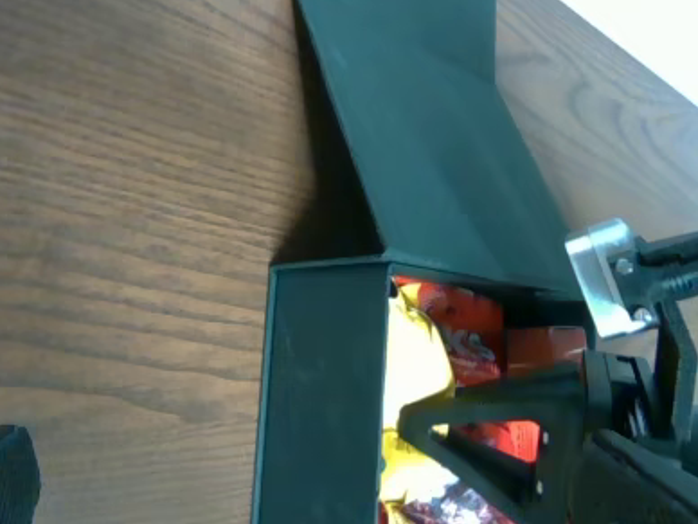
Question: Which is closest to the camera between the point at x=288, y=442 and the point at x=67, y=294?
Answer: The point at x=67, y=294

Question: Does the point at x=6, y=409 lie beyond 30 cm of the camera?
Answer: No

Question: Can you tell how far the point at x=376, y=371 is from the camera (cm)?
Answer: 25.2 cm

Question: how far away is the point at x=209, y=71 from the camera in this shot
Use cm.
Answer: 28.4 cm

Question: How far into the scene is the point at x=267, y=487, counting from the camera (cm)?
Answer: 29.2 cm

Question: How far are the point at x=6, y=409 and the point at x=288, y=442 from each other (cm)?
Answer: 12.8 cm

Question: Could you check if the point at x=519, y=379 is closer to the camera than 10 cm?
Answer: No

